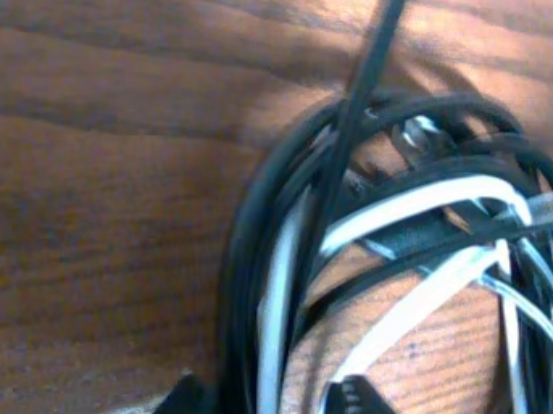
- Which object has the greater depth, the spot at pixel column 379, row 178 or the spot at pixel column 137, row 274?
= spot at pixel column 379, row 178
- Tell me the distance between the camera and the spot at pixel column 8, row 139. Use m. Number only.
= 0.087
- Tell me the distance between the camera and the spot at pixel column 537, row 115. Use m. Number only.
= 0.145
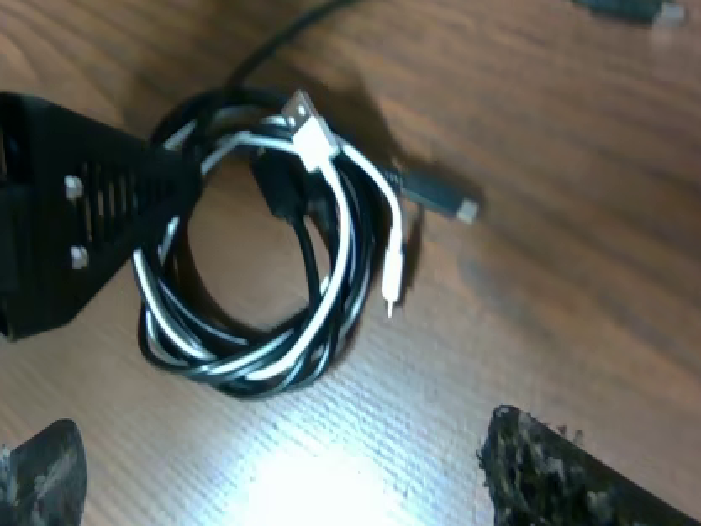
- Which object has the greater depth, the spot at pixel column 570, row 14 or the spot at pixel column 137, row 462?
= spot at pixel column 137, row 462
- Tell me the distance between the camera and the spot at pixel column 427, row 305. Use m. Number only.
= 0.206
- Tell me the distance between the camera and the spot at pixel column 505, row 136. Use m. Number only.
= 0.205
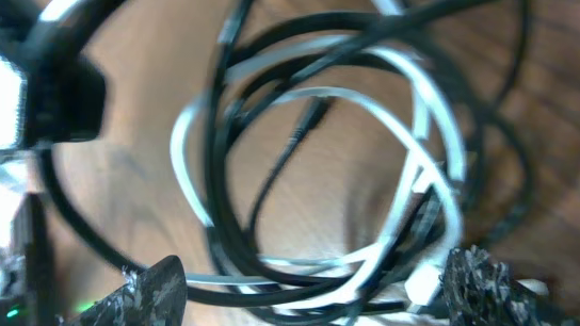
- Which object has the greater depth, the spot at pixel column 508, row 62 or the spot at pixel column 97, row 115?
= spot at pixel column 508, row 62
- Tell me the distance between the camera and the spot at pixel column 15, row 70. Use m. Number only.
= 0.060
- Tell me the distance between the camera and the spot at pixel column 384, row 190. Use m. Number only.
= 0.172
